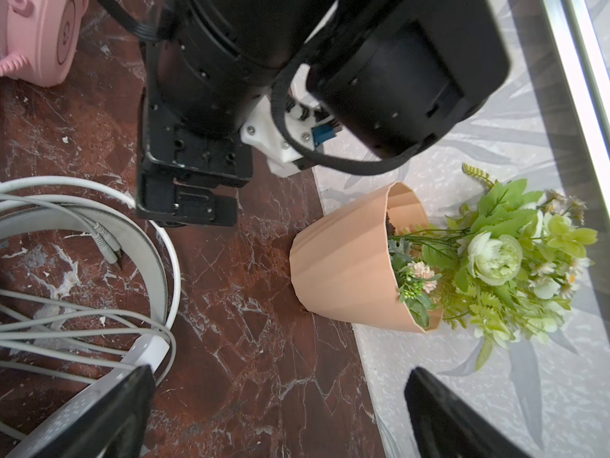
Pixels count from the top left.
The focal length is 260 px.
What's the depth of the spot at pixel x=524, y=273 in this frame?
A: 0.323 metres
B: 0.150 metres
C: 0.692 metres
A
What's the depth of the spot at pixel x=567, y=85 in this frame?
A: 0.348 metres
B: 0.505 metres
A
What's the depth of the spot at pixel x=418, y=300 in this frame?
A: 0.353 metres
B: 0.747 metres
A
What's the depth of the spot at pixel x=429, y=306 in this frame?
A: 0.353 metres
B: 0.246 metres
A
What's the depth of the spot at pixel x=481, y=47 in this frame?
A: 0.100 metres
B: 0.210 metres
A
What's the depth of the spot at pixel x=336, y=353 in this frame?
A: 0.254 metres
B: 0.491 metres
B
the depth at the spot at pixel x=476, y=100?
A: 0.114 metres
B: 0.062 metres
A
